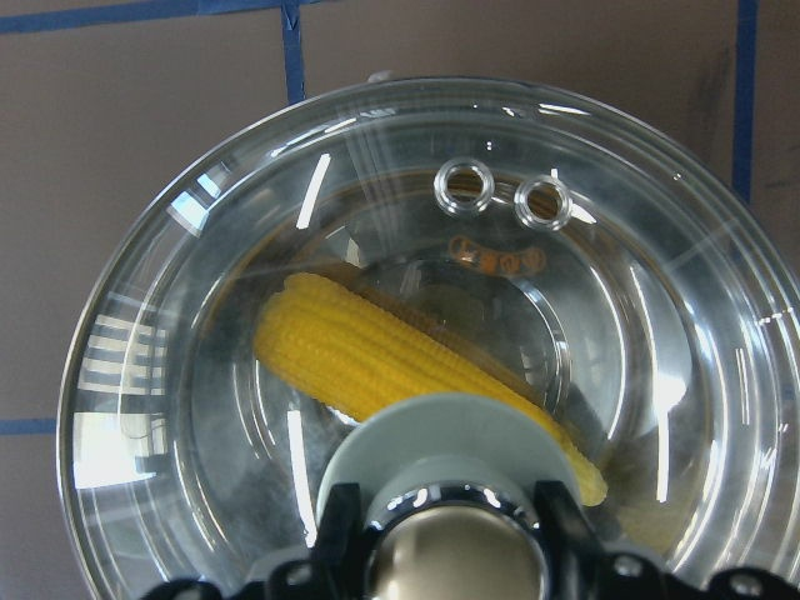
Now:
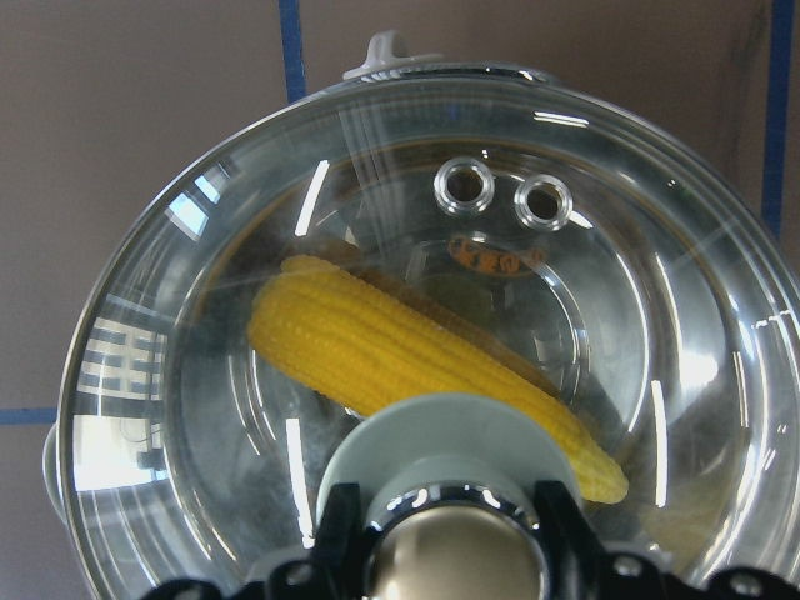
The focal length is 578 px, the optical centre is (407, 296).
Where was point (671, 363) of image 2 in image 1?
[643, 373]
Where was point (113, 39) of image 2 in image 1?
[128, 71]
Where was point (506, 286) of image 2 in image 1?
[495, 298]
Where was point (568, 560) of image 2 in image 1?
on the gripper
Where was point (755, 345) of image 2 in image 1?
[714, 355]
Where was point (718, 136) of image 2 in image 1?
hidden
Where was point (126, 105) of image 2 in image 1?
[139, 132]
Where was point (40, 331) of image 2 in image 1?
[51, 344]
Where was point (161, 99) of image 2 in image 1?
[172, 127]
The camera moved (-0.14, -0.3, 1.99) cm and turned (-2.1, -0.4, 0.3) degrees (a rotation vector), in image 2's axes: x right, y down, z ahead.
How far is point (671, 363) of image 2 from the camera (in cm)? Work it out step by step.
Same point in image 1: (643, 373)
Lens distortion: small
Without the rotation = (643, 373) rotated by (2.1, 0.4, -0.3) degrees = (647, 350)
Shift in x = 647 - 671 = -24 px
Pixels from centre = 647 - 407 = 240 px
Depth = (focal length × move right - pixels from centre × move ahead) / shift = (578 × (-0.14) - 240 × 1.99) / (-24) = (-80.92 - 477.6) / (-24) = -558.52 / (-24) = 23.3 cm
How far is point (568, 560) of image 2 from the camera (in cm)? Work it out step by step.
Same point in image 1: it moves with the camera, so can't triangulate
Depth by eye ≈ 12.4 cm
